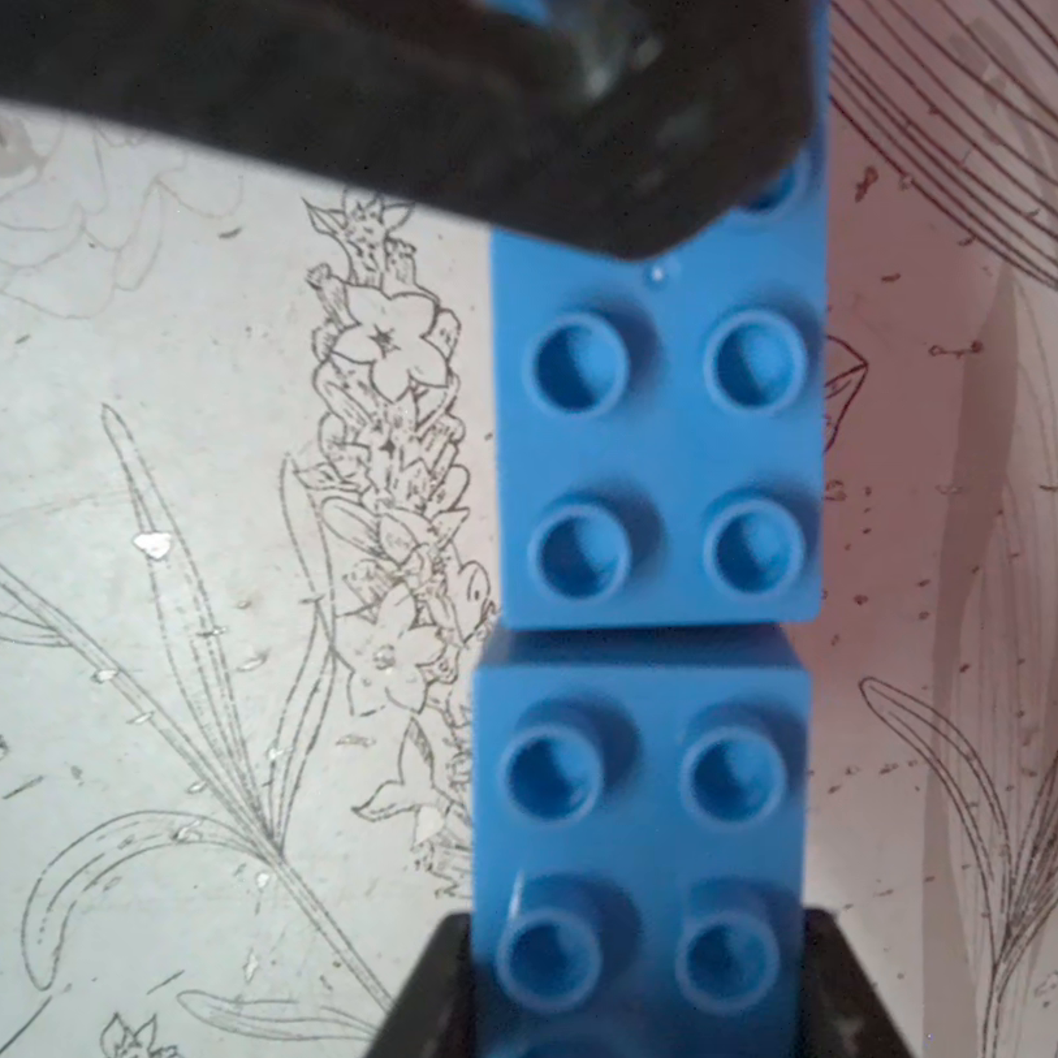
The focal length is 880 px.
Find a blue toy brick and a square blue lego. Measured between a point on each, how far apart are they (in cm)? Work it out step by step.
Blue toy brick: pixel (642, 738), depth ~ 8.0 cm
Square blue lego: pixel (659, 359), depth ~ 7.9 cm
Offset across the image ~ 3.2 cm
Depth offset = 8.0 - 7.9 = 0.1 cm
Distance = sqrt(offset across the image**2 + depth offset**2) = sqrt(3.2**2 + 0.1**2) = 3.2 cm
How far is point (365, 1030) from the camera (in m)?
0.169
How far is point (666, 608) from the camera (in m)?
0.081
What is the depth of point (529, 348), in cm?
7.7
